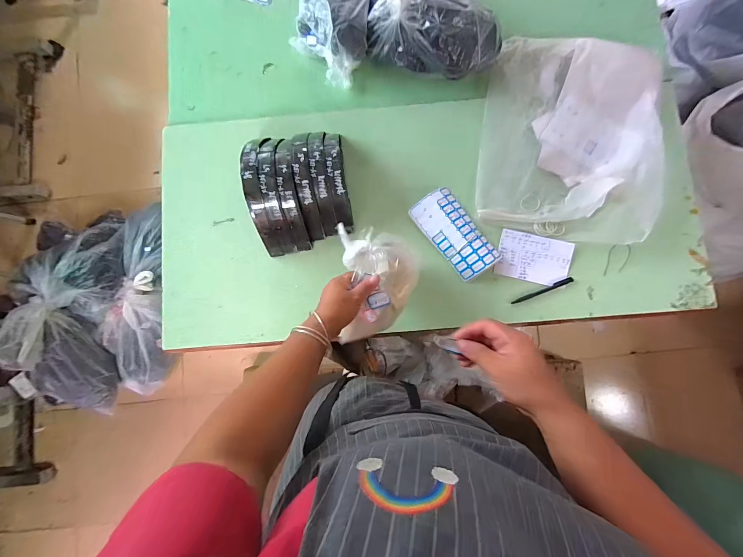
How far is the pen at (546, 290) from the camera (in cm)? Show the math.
Edges: (511, 304), (573, 278)
True size across the line of sight ≈ 14.9 cm
Size in the image = √((573 − 511)² + (304 − 278)²) = 67 px
Focal length ≈ 310 px
Distance from the camera = focal length × true size / size in the image = 310 × 14.9 / 67 = 68.9 cm
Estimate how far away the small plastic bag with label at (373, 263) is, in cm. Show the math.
Edges: (341, 222), (341, 344)
True size across the line of sight ≈ 20.9 cm
Size in the image = 344 − 222 = 122 px
Distance from the camera = focal length × true size / size in the image = 310 × 20.9 / 122 = 53.1 cm
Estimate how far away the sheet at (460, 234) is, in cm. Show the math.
Edges: (424, 196), (484, 271)
True size across the line of sight ≈ 21.2 cm
Size in the image = √((484 − 424)² + (271 − 196)²) = 96 px
Distance from the camera = focal length × true size / size in the image = 310 × 21.2 / 96 = 68.5 cm
